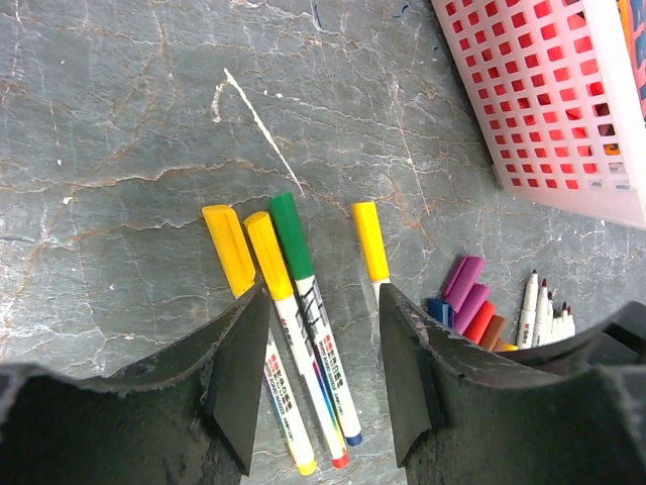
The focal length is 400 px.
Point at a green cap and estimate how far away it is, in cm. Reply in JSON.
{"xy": [284, 212], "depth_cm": 18.0}
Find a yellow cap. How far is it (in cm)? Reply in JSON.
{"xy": [220, 217], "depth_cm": 16.8}
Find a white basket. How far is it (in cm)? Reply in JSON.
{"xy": [546, 71], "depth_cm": 19.3}
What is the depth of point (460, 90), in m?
0.26
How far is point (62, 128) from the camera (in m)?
0.15
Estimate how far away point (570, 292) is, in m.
0.34
